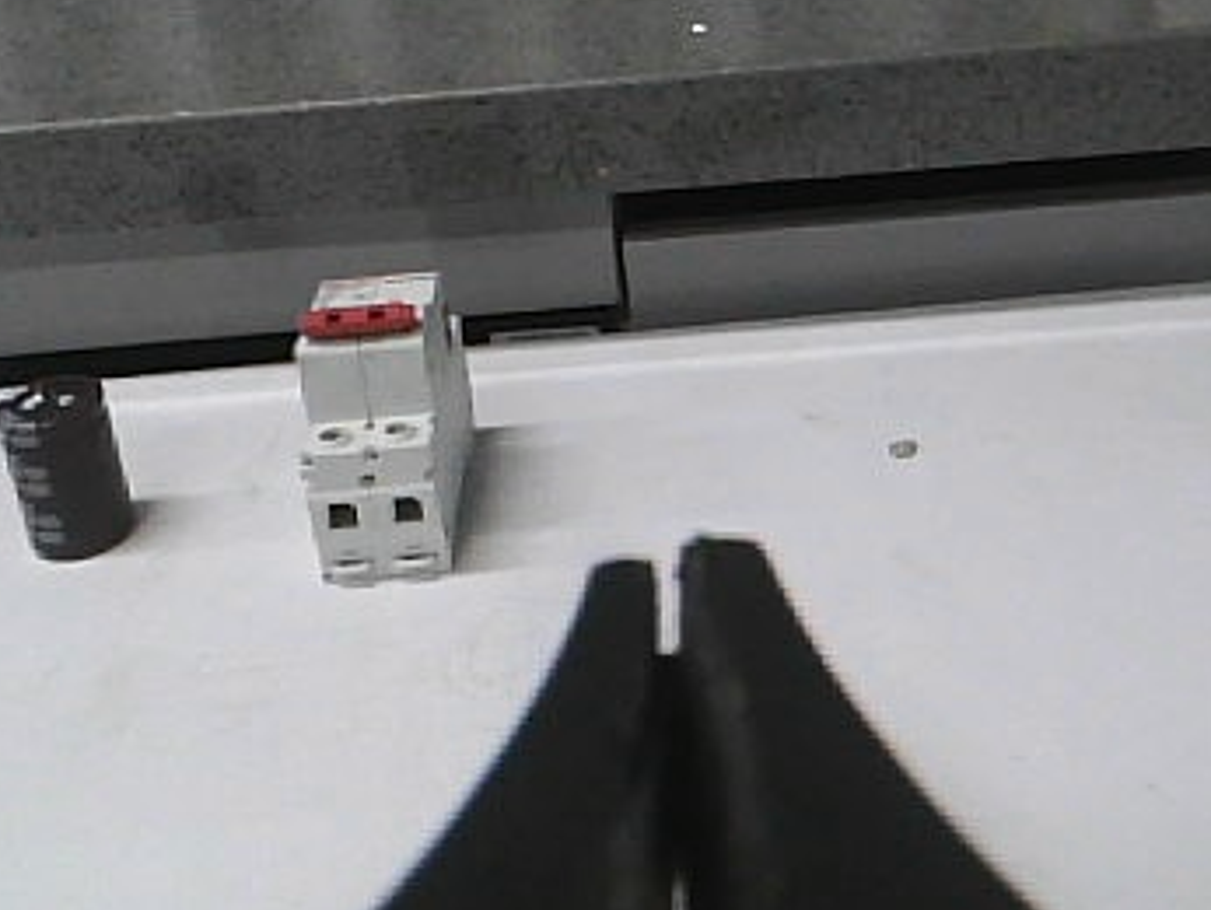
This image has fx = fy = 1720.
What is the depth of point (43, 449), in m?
0.485
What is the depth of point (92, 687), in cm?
44.4
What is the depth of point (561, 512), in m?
0.498
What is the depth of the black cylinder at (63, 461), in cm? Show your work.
Actual span: about 5.2 cm
Opposite edges: (42, 380), (89, 556)
Span in pixels = sqrt((89 - 42)^2 + (556 - 380)^2) = 182 px
Depth = focal length * actual span / span in pixels = 1720 * 5.2 / 182 = 49.1 cm
